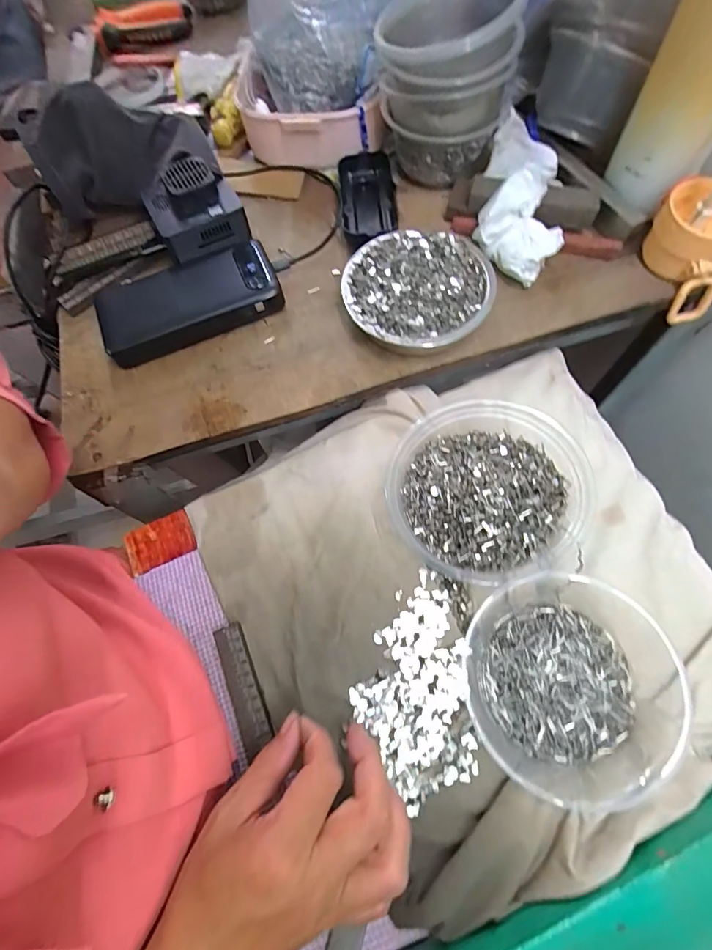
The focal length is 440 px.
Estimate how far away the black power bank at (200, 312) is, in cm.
38.4
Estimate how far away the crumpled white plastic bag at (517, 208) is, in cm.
39.0
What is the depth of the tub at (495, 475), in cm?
31.8
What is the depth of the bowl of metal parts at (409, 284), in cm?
36.7
